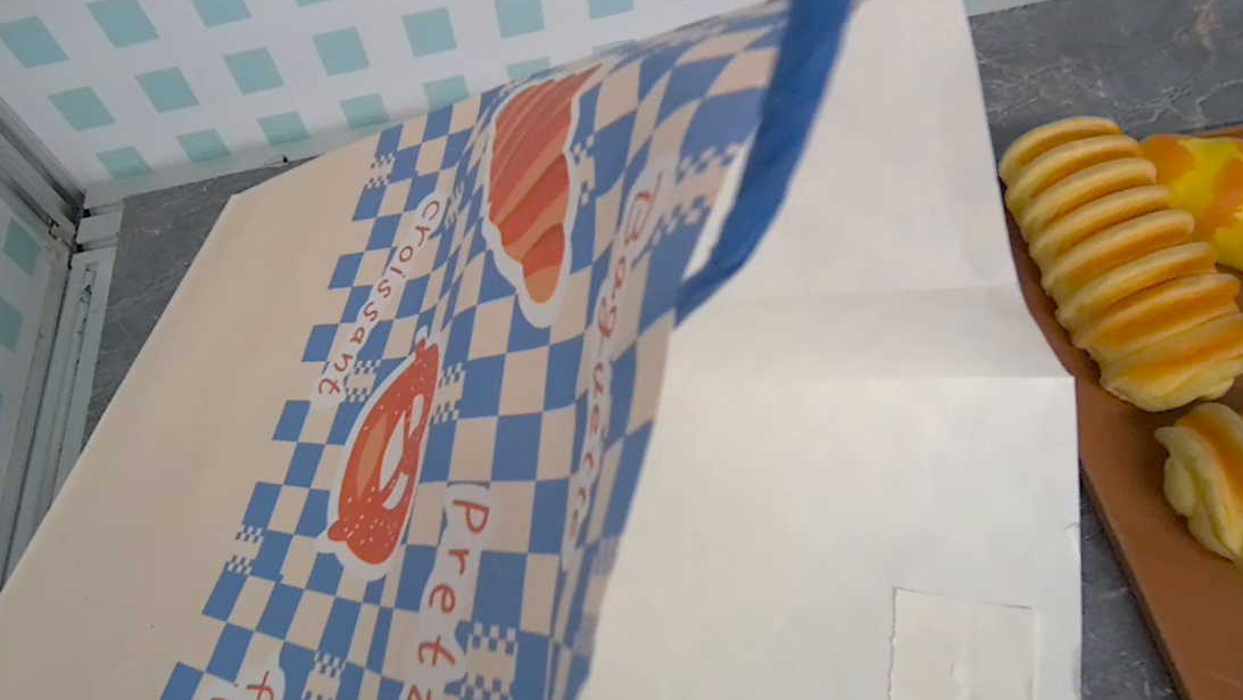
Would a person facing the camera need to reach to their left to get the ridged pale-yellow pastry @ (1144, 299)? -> yes
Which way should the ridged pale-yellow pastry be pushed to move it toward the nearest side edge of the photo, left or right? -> right
